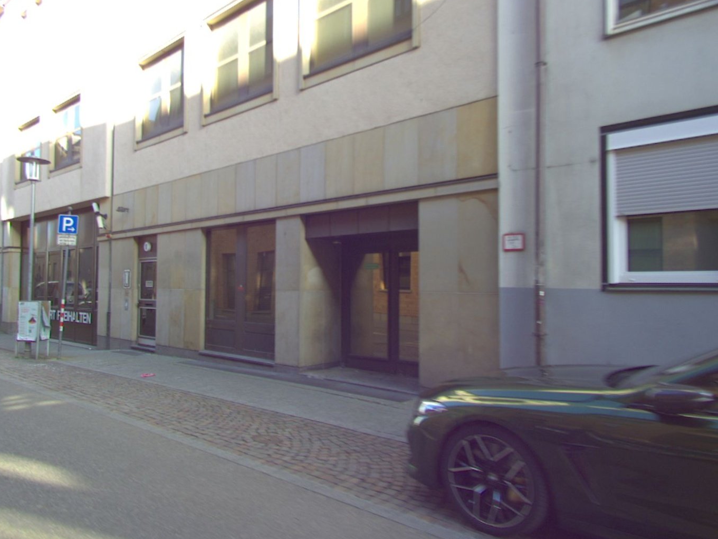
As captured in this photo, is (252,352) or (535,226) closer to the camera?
(535,226)

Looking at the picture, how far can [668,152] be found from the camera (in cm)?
559

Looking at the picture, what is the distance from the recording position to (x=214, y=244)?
36.7ft

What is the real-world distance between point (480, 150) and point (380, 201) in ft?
5.44

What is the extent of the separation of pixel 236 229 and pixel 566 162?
20.7 feet

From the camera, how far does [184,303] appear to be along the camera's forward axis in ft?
36.7

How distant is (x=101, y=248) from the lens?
13942 millimetres

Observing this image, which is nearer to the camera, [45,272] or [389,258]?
[389,258]

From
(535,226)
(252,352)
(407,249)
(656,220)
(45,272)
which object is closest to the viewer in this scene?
(656,220)

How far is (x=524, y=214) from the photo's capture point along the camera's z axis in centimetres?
644

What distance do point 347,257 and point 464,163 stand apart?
328 cm

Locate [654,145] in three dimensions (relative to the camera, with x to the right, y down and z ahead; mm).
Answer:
(3012, -1233, 5680)

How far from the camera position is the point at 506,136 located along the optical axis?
6.63m

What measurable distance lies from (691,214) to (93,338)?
14.8m

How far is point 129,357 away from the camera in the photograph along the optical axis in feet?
39.0

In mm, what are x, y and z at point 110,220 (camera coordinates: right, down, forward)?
(-6716, -1281, 13695)

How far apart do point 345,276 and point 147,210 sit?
569cm

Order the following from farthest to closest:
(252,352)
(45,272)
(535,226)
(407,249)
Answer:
(45,272) > (252,352) > (407,249) > (535,226)

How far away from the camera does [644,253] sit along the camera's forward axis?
5883 millimetres

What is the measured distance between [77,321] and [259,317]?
8629 millimetres

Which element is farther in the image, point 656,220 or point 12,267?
point 12,267

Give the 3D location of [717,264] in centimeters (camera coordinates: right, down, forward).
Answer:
(345, -5, 542)

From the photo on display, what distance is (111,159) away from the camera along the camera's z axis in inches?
543
